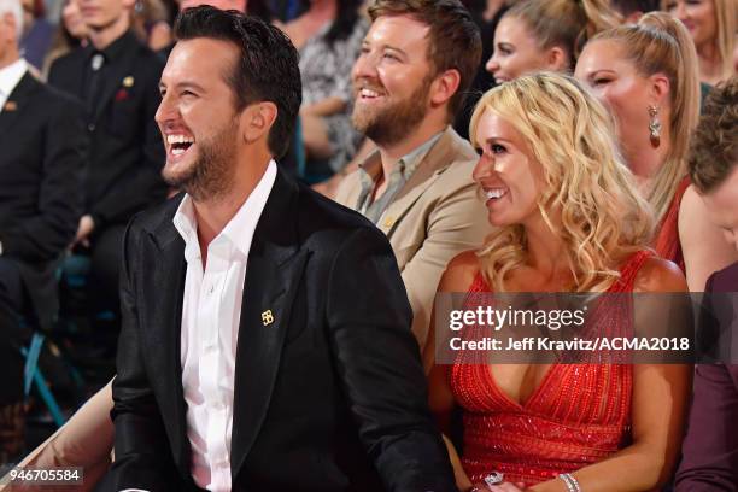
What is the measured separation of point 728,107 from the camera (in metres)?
4.57

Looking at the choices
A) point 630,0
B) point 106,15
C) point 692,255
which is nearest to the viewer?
point 692,255

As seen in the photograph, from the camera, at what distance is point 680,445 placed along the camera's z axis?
487 cm

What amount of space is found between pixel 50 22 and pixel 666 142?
6.84 metres

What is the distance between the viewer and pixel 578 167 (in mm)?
5012

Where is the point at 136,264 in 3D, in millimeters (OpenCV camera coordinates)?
(-474, 38, 5043)

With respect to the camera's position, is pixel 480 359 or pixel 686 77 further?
pixel 686 77

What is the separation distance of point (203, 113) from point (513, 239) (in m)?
0.78

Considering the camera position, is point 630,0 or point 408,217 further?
point 630,0

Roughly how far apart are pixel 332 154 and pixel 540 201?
462 centimetres

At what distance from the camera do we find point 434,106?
6.79m

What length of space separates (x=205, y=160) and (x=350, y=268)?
1.34 ft

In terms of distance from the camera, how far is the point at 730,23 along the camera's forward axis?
26.2ft

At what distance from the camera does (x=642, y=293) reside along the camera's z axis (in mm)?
4926

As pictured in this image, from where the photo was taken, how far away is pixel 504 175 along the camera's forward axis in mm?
5152

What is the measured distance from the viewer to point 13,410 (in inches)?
309

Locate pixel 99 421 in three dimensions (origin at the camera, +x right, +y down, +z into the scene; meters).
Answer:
(-0.58, 0.38, 5.35)

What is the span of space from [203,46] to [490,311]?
83cm

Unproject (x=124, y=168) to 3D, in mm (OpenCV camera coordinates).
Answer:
(-941, -300, 9508)

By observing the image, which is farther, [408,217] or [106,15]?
[106,15]

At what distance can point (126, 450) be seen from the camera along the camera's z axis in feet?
16.1

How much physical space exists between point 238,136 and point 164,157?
14.3 feet

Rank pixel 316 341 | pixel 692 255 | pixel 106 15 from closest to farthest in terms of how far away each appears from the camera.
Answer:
1. pixel 316 341
2. pixel 692 255
3. pixel 106 15
